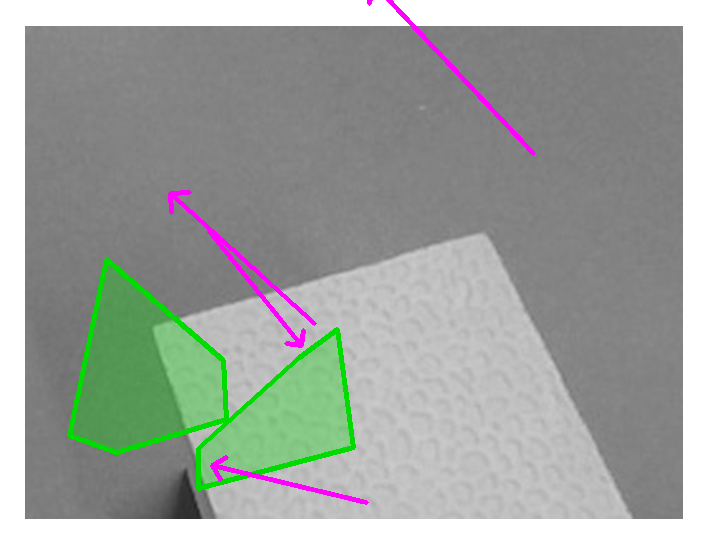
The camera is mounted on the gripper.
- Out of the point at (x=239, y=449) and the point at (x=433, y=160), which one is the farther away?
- From the camera's viewpoint, the farther of the point at (x=239, y=449) and the point at (x=433, y=160) is the point at (x=433, y=160).
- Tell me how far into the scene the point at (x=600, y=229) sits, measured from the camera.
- The depth of the point at (x=600, y=229) is 251 mm.
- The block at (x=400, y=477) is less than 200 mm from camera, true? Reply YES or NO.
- YES
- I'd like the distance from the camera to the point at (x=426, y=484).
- The estimated depth of the point at (x=426, y=484) from the camera is 147 mm.
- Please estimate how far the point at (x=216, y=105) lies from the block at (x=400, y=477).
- The Euclidean distance from the point at (x=216, y=105) to the block at (x=400, y=477) measures 143 mm.
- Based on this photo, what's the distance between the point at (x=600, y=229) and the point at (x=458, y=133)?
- Measured point to point, the point at (x=600, y=229) and the point at (x=458, y=133) are 45 mm apart.
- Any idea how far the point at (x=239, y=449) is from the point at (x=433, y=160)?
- The Euclidean distance from the point at (x=239, y=449) to the point at (x=433, y=160) measures 130 mm.
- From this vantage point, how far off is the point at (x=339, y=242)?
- From where the picture was taken, the point at (x=339, y=242) is about 242 mm away.
